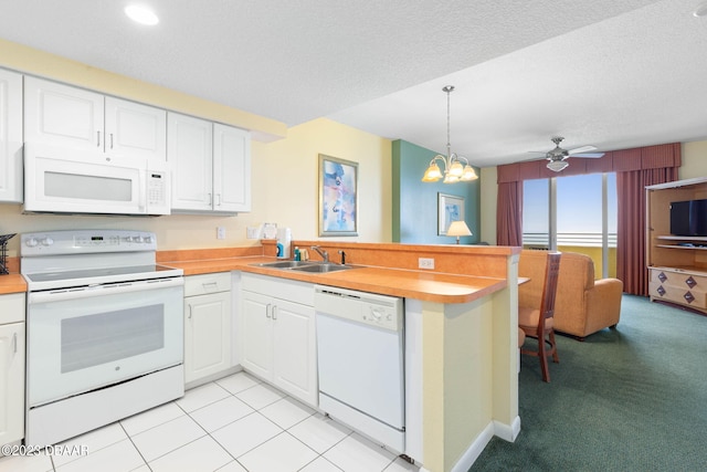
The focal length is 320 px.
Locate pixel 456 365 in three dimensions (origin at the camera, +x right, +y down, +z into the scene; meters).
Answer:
(0.48, 0.60, 1.50)

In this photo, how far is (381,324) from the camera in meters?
1.58

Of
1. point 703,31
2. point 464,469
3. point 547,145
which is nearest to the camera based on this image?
point 464,469

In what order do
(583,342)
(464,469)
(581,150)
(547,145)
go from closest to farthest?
(464,469) < (583,342) < (581,150) < (547,145)

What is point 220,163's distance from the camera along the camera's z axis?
2.77 m

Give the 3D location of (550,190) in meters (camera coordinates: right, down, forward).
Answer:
(4.01, -0.92, 6.54)

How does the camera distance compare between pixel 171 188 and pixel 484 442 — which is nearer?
pixel 484 442

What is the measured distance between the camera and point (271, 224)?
11.0ft

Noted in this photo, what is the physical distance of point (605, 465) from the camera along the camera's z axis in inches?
62.1

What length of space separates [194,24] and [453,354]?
2.14 m

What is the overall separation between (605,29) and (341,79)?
189cm

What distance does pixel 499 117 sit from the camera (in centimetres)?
404

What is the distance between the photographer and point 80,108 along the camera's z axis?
2078 mm

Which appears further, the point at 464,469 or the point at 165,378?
the point at 165,378

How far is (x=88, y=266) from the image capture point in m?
2.25

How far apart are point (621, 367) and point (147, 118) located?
14.0 ft

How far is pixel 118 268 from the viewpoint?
7.62 feet

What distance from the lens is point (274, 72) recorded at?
2213 millimetres

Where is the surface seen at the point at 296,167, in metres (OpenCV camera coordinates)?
(-0.66, -0.80, 3.75)

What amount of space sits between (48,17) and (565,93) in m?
4.12

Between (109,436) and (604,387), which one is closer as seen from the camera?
(109,436)

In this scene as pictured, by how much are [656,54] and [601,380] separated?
8.60 ft

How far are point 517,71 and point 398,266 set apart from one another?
2131mm
